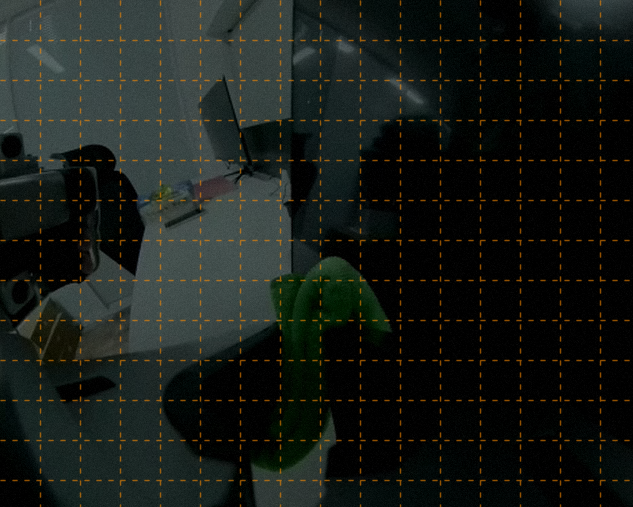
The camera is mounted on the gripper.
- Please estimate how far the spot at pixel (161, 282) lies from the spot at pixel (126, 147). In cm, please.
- 131.5 cm
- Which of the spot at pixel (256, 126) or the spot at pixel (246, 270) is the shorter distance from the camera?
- the spot at pixel (246, 270)
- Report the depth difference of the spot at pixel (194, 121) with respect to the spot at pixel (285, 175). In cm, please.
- 30.8 cm
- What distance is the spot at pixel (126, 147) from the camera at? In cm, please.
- 93.3 cm
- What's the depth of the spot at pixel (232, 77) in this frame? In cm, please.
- 108.4 cm
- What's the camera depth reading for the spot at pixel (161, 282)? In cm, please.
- 37.6 cm
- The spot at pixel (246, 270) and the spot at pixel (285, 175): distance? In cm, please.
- 54.8 cm
